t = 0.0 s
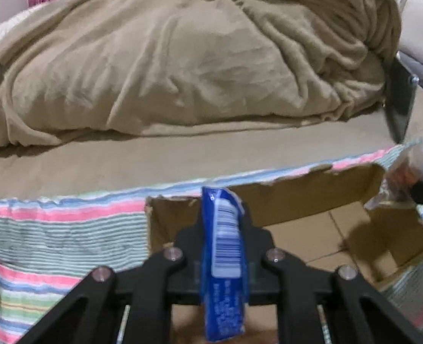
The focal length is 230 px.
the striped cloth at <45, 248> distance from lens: 21 cm
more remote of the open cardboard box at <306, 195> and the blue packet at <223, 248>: the open cardboard box
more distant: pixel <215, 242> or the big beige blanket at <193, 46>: the big beige blanket at <193, 46>
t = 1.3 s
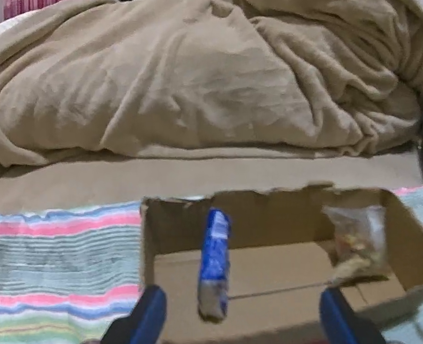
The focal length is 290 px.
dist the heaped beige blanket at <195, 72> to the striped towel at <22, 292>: 36 cm
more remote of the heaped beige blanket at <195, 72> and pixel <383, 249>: the heaped beige blanket at <195, 72>
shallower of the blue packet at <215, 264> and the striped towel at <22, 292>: the blue packet
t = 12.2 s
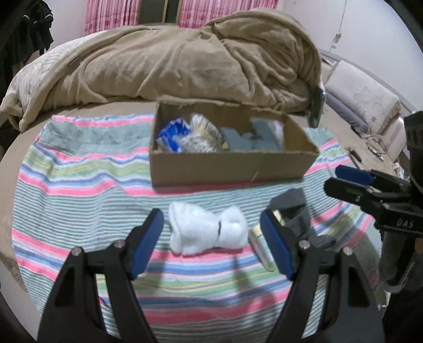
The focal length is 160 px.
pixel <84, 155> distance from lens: 23 cm
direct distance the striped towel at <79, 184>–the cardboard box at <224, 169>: 22 cm
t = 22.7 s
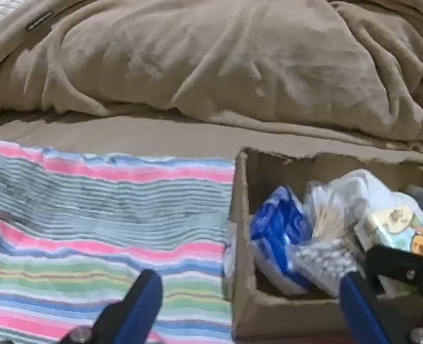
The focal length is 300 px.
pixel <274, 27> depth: 40 cm
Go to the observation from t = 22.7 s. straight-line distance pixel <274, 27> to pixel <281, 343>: 40 cm
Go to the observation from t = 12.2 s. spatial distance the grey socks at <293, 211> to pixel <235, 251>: 9 cm
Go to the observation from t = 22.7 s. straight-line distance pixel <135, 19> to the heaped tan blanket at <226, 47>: 14 cm
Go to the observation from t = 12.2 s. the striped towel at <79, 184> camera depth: 19 cm
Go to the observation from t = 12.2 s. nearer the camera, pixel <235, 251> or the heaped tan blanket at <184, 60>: pixel <235, 251>
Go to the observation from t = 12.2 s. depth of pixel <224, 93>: 45 cm
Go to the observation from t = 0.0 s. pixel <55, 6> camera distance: 32 cm
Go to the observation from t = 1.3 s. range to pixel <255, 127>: 44 cm
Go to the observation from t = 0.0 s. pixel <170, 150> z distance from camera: 36 cm
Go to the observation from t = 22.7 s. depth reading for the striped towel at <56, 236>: 24 cm
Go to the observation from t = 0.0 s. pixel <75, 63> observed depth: 29 cm
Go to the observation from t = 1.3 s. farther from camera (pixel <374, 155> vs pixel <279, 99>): pixel <374, 155>
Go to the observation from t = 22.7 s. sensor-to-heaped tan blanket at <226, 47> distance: 38 cm
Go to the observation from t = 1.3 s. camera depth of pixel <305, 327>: 15 cm
